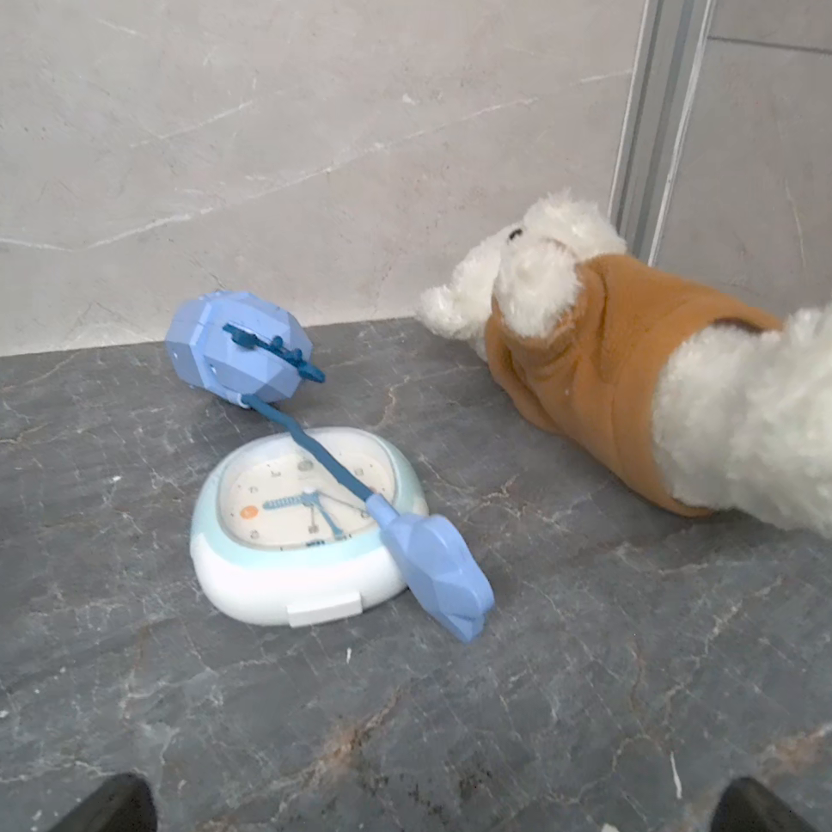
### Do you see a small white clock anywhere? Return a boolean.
true

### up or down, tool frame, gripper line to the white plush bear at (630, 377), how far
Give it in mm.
8 millimetres up

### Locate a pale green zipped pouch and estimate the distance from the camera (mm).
not in frame

